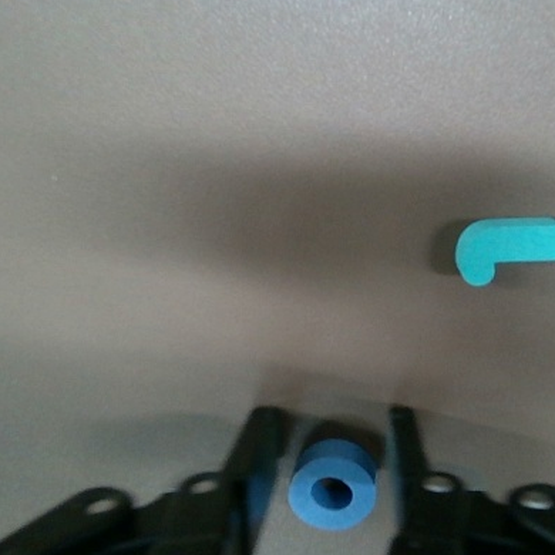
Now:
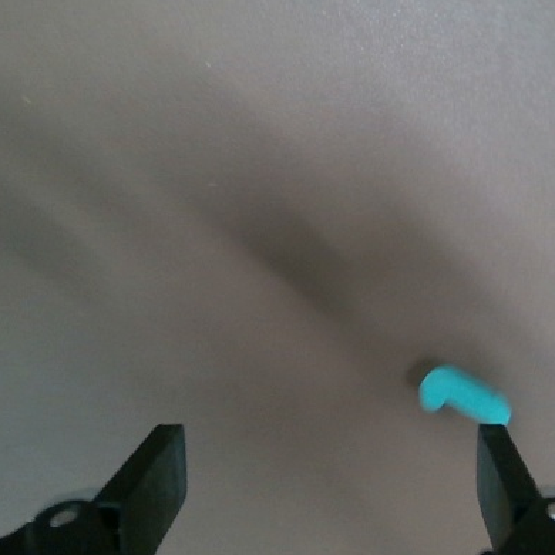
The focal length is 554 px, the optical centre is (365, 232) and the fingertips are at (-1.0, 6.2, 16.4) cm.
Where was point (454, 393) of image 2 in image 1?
[503, 249]
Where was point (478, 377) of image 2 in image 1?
[526, 212]
